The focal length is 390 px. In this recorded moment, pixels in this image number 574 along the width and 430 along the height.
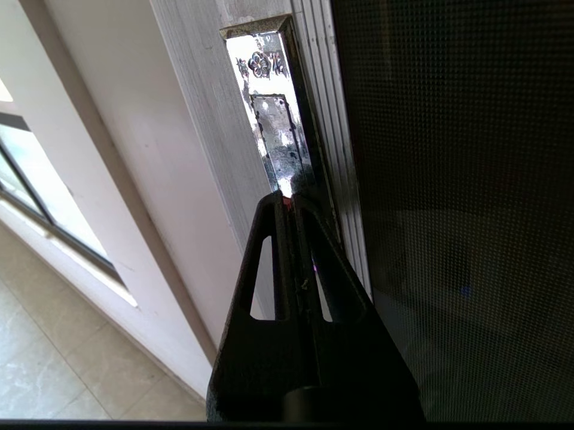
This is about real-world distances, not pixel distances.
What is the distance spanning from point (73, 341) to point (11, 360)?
1.191 ft

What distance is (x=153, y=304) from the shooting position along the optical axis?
115.6 cm

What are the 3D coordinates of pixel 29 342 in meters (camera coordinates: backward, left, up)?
(-2.049, 1.440, -0.714)

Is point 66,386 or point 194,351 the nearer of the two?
point 194,351

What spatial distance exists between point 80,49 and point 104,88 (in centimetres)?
6.9

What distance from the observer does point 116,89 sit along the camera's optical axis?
1.978 feet

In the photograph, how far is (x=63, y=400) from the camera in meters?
1.706

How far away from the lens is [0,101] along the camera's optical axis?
136.0cm

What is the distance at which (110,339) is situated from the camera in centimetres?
194.6

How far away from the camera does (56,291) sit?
92.91 inches

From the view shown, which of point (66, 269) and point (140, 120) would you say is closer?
point (140, 120)

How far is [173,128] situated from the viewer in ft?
1.832

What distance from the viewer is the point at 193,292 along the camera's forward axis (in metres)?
0.938

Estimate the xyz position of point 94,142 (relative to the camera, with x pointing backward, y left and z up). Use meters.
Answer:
(-0.724, 0.374, 0.142)

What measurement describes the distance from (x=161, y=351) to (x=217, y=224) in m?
1.141

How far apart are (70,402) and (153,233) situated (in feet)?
4.431

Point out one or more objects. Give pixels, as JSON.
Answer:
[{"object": "latch", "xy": [275, 128]}]
